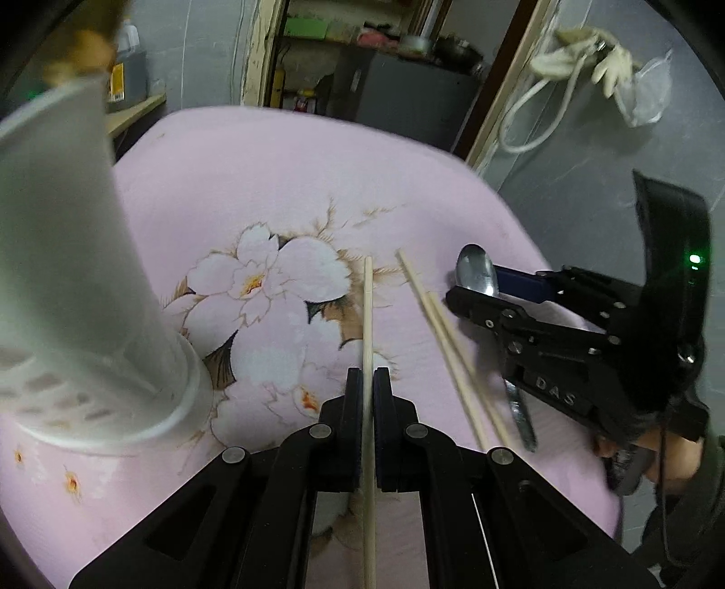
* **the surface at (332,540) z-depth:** 8.5 centimeters.
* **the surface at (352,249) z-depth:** 18.7 centimeters.
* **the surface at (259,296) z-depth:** 14.6 centimeters.
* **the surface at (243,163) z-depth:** 21.3 centimeters.
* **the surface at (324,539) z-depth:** 8.4 centimeters.
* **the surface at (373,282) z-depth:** 17.7 centimeters.
